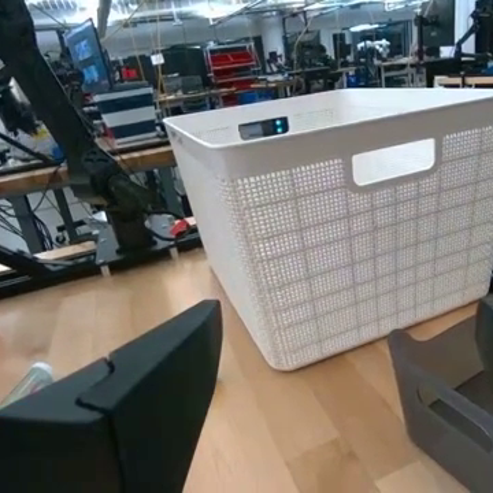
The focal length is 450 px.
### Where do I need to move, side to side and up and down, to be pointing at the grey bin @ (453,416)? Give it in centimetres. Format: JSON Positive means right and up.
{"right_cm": 7.6, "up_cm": -13.9}

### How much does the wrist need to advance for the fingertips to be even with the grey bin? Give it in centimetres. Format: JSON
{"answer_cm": 12.2}

